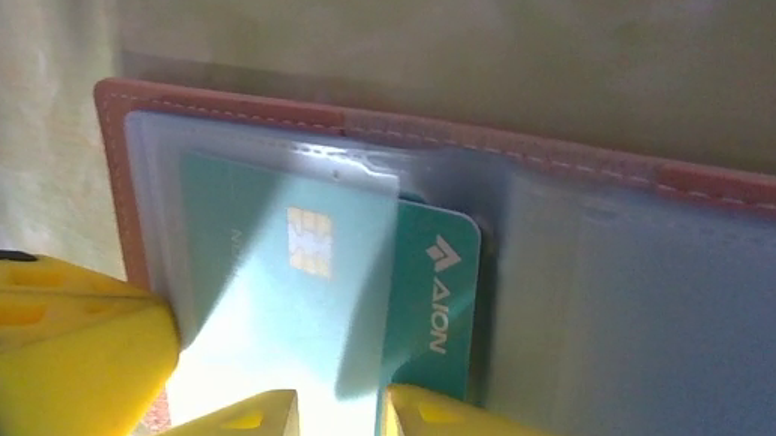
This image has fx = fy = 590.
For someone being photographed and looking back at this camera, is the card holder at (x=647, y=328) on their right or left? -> Left
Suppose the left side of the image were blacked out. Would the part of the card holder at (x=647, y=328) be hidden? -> No
